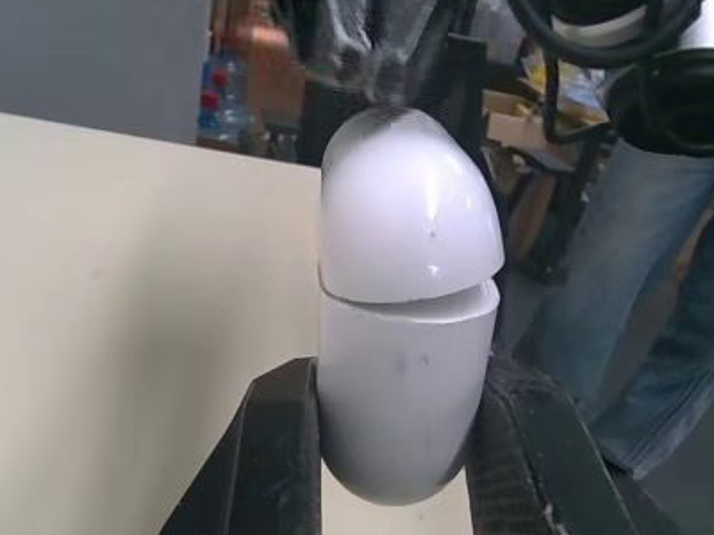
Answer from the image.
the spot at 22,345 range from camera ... 267 mm
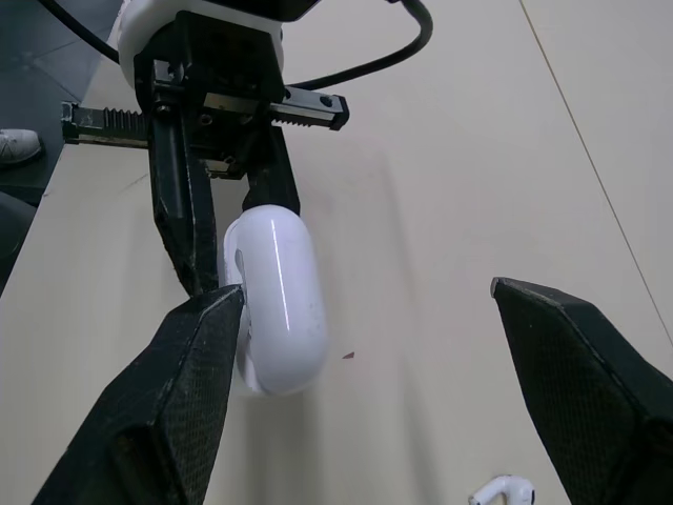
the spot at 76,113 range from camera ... 127 mm
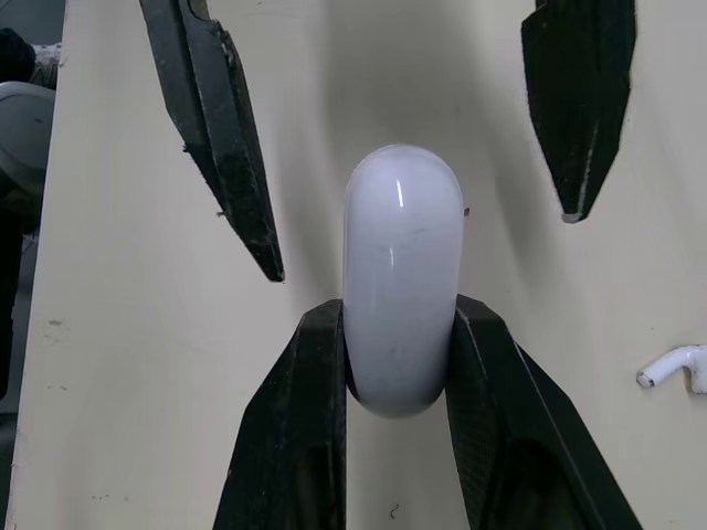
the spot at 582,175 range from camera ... 96 mm
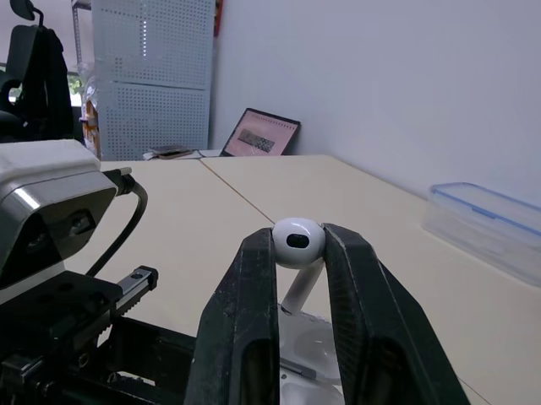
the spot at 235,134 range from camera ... 1247 mm
